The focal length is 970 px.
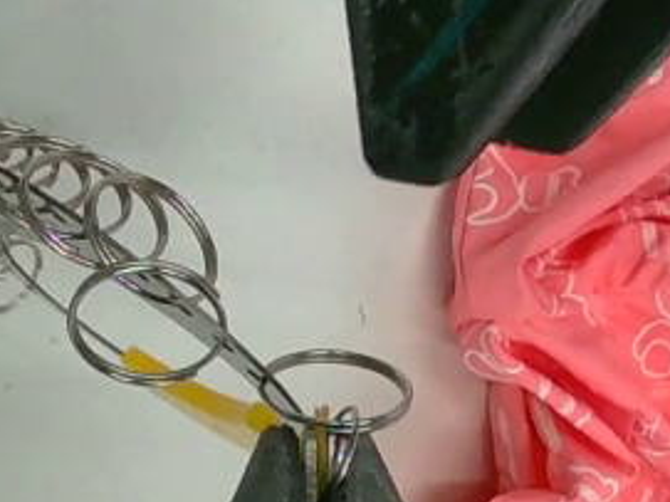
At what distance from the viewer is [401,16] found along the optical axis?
108 mm

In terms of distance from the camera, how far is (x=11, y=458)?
31.6cm

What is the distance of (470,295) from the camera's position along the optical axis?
15.26 inches

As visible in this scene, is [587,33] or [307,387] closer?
[587,33]

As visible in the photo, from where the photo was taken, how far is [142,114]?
0.320 m

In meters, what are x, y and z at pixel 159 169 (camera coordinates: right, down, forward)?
(-0.059, -0.027, 0.328)

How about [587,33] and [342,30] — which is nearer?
[587,33]

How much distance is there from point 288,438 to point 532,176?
0.967ft

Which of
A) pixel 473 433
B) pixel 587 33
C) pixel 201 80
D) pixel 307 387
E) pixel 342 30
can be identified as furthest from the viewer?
pixel 473 433

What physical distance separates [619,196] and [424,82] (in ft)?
0.984

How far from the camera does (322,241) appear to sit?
0.381m

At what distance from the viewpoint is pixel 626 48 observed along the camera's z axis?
121mm

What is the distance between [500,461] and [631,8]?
0.372 meters

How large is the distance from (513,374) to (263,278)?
4.36 inches

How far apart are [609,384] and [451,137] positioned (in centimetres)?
33.3

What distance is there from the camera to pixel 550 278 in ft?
1.385

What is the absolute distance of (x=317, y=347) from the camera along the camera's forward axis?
39.0 centimetres

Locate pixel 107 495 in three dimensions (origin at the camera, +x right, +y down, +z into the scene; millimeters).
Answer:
(-82, 89, 343)

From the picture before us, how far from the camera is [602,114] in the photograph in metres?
0.128

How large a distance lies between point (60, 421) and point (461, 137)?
0.251 metres

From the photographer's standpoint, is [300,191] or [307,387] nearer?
[300,191]

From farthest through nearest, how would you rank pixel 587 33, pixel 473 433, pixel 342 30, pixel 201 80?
pixel 473 433 → pixel 342 30 → pixel 201 80 → pixel 587 33

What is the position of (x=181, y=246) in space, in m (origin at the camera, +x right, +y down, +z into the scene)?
(-0.054, -0.001, 0.341)
